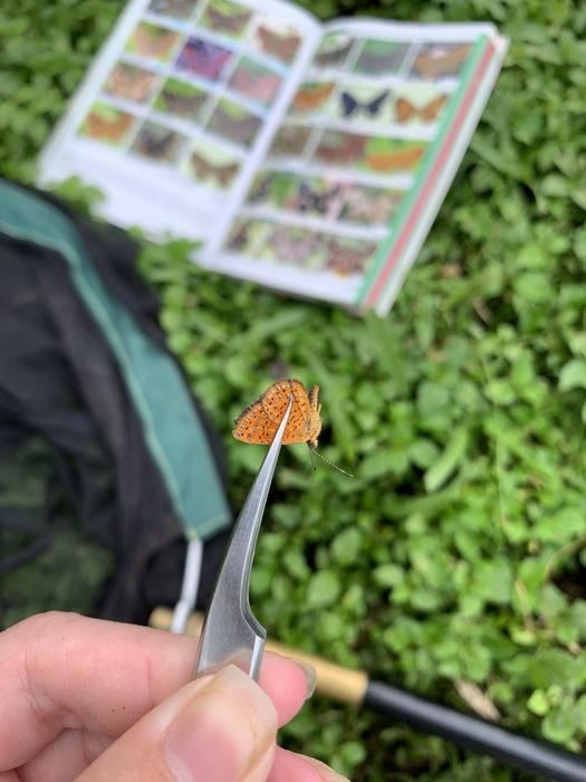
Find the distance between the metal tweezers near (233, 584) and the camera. around 214 millimetres
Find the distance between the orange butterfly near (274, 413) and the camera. around 207 millimetres
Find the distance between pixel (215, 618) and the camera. around 219 millimetres
